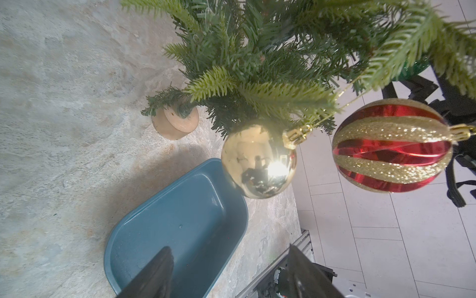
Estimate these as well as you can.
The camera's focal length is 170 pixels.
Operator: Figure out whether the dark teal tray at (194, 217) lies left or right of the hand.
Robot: left
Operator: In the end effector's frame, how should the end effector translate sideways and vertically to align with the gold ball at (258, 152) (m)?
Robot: right: 0.018; up: 0.040
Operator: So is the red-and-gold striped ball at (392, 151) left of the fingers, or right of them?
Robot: right
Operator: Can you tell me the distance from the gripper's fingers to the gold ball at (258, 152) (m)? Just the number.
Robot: 0.058
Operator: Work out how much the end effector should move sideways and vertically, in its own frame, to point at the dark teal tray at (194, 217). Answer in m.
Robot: left: 0.075; down: 0.165
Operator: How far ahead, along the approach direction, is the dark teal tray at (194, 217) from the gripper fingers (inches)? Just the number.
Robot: 7.2
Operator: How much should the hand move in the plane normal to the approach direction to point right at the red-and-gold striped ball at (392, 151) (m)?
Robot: right: 0.128; up: 0.032
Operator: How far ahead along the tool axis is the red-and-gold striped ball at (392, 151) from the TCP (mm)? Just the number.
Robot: 57
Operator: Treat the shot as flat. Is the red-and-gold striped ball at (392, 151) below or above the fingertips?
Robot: above
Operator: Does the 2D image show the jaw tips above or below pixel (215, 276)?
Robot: above
